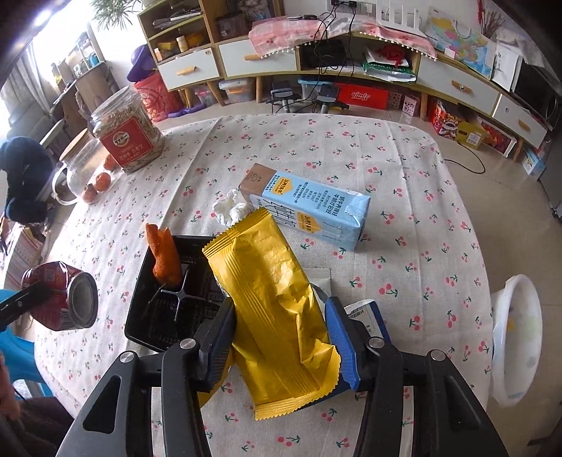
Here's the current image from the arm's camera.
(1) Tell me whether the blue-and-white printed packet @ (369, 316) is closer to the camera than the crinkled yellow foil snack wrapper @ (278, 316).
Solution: Nope.
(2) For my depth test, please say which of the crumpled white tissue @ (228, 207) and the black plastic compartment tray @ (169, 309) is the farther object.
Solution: The crumpled white tissue.
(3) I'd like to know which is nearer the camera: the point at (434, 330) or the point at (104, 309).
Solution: The point at (434, 330).
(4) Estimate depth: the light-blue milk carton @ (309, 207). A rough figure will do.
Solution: 173 mm.
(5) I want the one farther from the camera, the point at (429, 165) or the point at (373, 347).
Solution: The point at (429, 165).
